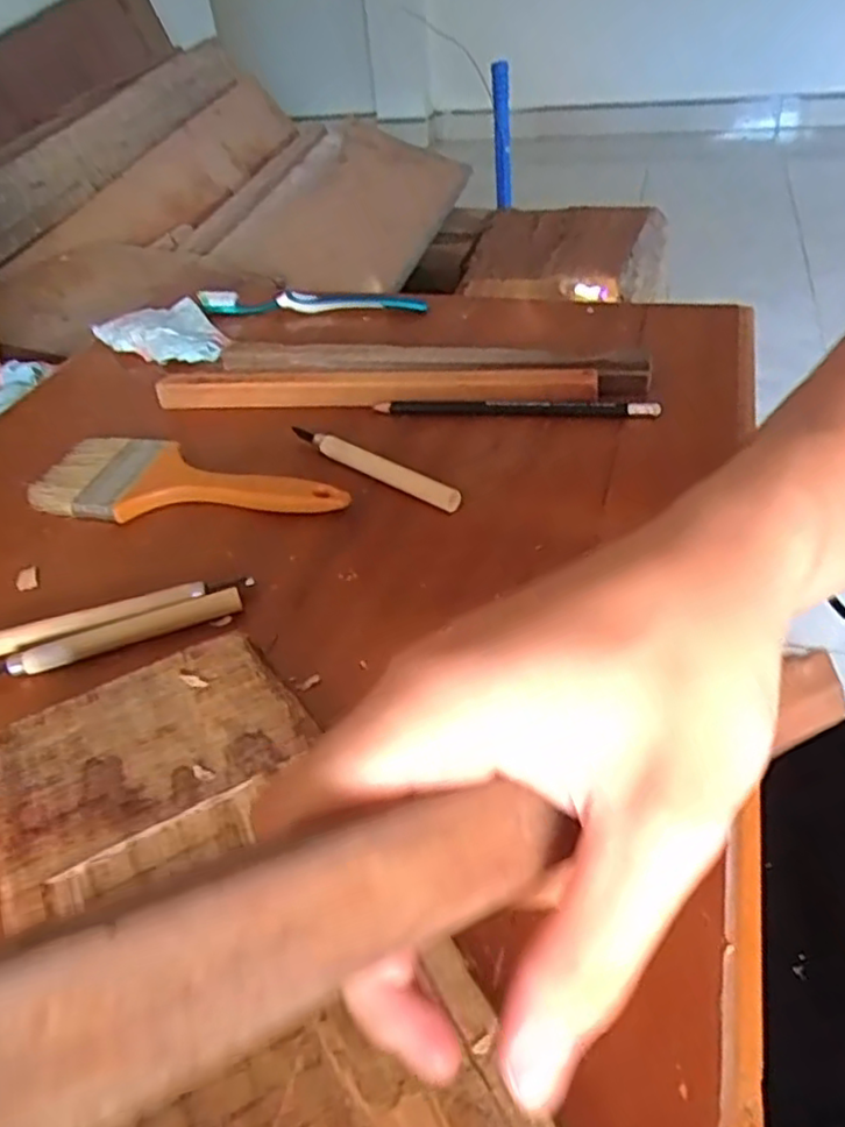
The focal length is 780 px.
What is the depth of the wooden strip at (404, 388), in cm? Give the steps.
Edges: (157, 394), (599, 385)
True span parallel to the image plane ≈ 29.1 cm
Span in the image = √((599 − 157)² + (394 − 385)²) = 442 px
Depth = focal length × true span ÷ span in the image = 780 × 29.1 ÷ 442 = 51.4 cm
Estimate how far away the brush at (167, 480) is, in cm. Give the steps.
Edges: (28, 492), (349, 494)
True span parallel to the image plane ≈ 18.8 cm
Span in the image = √((349 − 28)² + (494 − 492)²) = 321 px
Depth = focal length × true span ÷ span in the image = 780 × 18.8 ÷ 321 = 45.7 cm
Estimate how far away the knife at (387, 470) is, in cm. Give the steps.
Edges: (292, 429), (461, 504)
True span parallel to the image plane ≈ 10.8 cm
Span in the image = √((461 − 292)² + (504 − 429)²) = 185 px
Depth = focal length × true span ÷ span in the image = 780 × 10.8 ÷ 185 = 45.5 cm
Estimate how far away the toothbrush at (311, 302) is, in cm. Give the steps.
Edges: (198, 304), (423, 300)
True span parallel to the image plane ≈ 18.5 cm
Span in the image = √((423 − 198)² + (304 − 300)²) = 225 px
Depth = focal length × true span ÷ span in the image = 780 × 18.5 ÷ 225 = 64.1 cm
